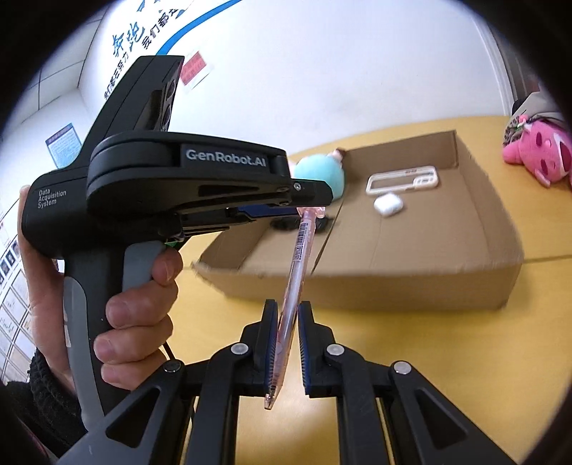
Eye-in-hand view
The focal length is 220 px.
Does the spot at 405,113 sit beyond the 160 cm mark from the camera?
no
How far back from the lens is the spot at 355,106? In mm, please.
about 758 mm
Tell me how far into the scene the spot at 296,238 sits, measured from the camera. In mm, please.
about 414 mm
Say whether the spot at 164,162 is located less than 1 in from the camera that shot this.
no
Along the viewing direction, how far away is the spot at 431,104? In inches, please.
about 23.5 in
